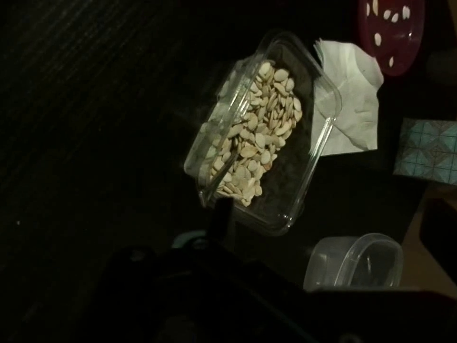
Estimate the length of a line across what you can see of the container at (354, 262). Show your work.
Real span ~ 14.8 cm
Edge pixels: (308, 263), (403, 259)
Span in the image = sqrt((403 - 308)**2 + (263 - 259)**2) = 95 px
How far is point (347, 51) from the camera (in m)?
0.491
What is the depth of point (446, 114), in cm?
77.6
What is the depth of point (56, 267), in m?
0.280
